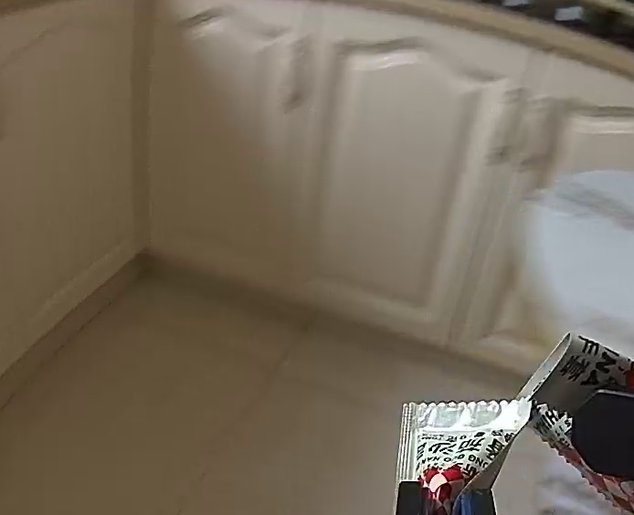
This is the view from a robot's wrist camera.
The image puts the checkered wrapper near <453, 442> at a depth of 13.1 cm.
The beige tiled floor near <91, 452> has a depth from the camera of 103.5 cm.
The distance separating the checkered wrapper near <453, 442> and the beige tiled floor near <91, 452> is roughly 107.2 cm.
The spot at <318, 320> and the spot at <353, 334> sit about 9.8 cm from each other.
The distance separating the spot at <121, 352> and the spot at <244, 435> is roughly 37.4 cm.
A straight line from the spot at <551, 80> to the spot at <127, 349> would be 104.7 cm long.
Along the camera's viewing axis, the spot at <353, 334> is 141.8 cm out.
